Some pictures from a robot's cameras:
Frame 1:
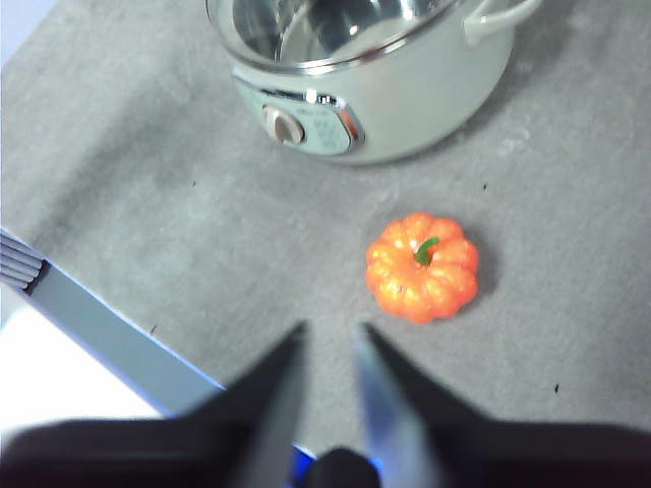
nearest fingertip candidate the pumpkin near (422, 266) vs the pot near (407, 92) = the pumpkin
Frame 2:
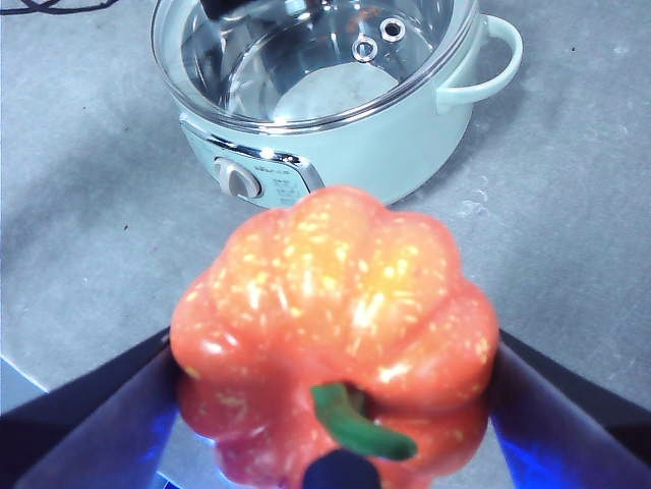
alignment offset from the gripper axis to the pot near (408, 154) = 5 cm to the right, 1 cm up
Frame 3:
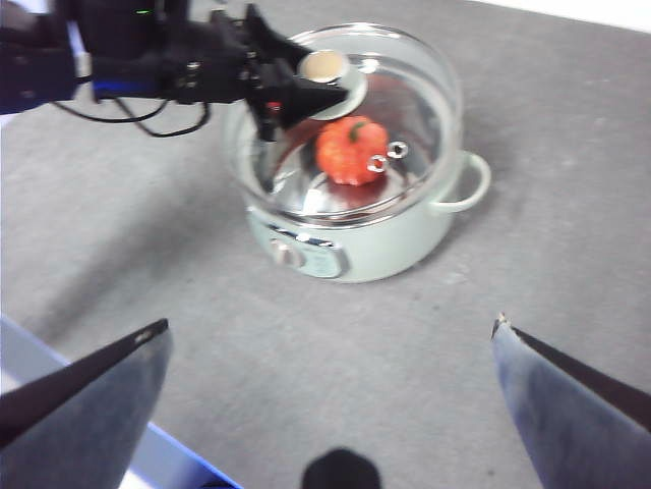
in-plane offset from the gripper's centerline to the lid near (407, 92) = 8 cm to the right, 4 cm up
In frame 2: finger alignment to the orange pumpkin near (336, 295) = 0 cm to the right, 3 cm up
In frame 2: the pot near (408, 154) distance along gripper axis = 22 cm
